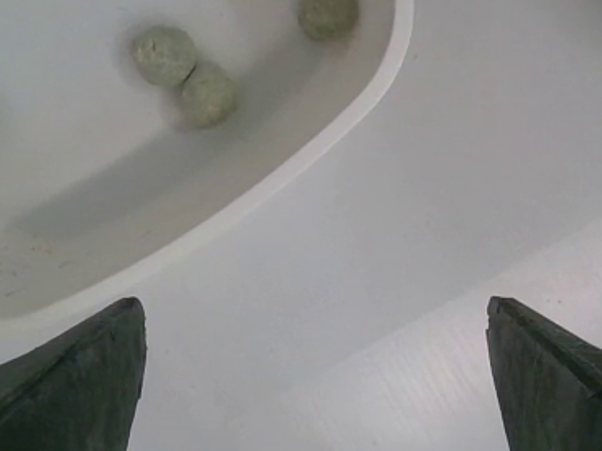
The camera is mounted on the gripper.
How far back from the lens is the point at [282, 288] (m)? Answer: 0.366
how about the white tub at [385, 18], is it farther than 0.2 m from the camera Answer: Yes
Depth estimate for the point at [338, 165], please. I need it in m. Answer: 0.356
